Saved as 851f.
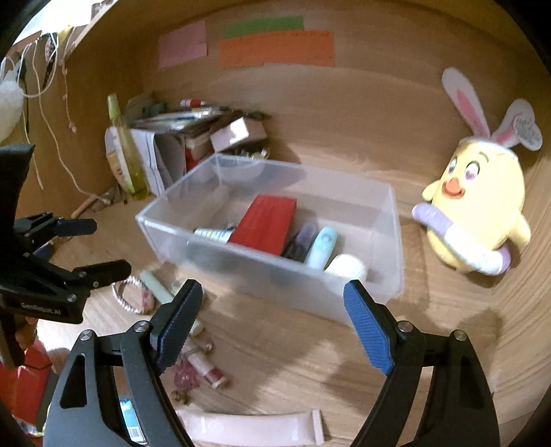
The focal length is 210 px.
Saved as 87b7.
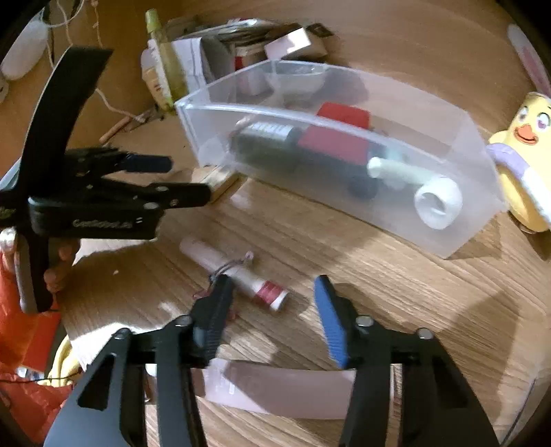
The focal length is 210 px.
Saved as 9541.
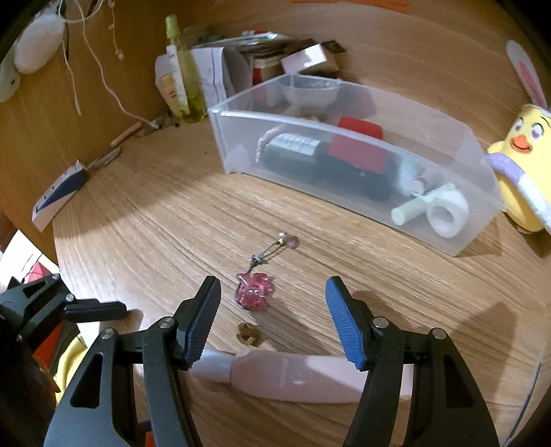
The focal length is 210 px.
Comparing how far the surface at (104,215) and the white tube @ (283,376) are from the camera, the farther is the surface at (104,215).
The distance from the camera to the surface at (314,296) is 14.0 cm.
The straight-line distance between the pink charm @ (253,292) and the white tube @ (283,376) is 6.2 cm.
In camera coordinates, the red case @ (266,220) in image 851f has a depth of 25.7 cm.
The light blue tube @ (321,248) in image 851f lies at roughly 24.1 cm from the camera.
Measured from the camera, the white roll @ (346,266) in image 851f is 19.6 cm away.
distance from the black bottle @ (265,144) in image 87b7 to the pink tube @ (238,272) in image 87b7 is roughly 9.2 cm
